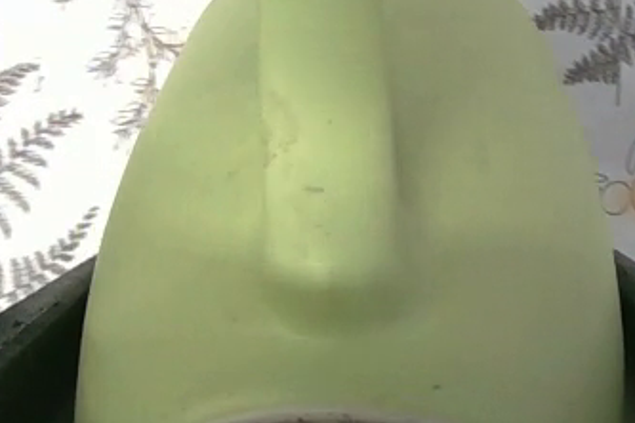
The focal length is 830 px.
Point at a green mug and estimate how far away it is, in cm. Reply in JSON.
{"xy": [351, 399], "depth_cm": 7.9}
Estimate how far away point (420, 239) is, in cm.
8.7
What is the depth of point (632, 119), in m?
0.237
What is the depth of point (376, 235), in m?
0.080
